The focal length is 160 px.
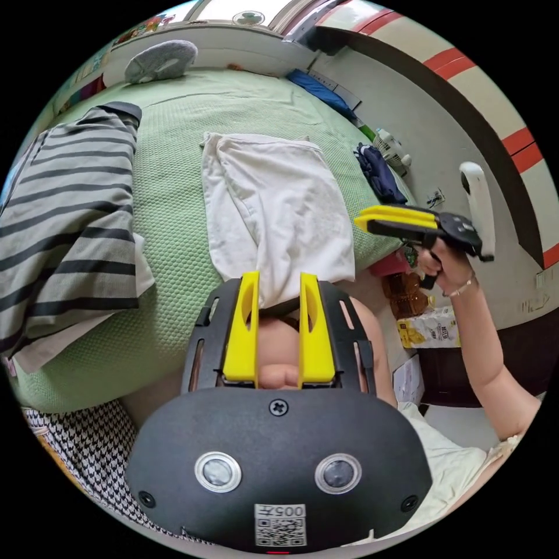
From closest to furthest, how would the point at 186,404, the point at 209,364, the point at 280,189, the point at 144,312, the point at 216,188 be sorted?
the point at 186,404 < the point at 209,364 < the point at 144,312 < the point at 216,188 < the point at 280,189

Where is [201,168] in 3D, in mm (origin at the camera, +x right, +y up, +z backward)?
(-163, 234, -260)

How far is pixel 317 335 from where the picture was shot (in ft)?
0.260

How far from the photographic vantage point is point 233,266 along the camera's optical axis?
9.81 inches

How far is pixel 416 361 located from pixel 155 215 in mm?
2295

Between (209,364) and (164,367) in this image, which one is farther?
(164,367)

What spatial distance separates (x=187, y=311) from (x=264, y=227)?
0.606 feet

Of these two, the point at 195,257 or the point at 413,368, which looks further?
the point at 413,368

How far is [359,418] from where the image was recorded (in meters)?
0.042

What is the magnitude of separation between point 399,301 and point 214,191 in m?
1.520

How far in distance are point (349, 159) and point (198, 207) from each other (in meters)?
0.592

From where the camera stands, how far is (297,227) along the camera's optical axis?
0.988 ft

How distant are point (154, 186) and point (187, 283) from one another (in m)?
0.209

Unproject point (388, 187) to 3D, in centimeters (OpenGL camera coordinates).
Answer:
(42.1, 38.1, -49.7)

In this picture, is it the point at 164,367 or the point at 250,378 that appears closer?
the point at 250,378

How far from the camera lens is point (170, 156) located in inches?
9.36

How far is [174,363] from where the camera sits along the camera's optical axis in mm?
222

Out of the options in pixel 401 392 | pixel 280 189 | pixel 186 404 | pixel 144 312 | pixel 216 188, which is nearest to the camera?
pixel 186 404

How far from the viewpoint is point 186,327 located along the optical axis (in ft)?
0.727

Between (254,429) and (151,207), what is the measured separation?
0.337 metres

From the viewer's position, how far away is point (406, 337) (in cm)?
121.0

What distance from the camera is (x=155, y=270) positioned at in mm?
209

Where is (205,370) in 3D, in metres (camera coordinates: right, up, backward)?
(-0.034, -0.038, -0.062)
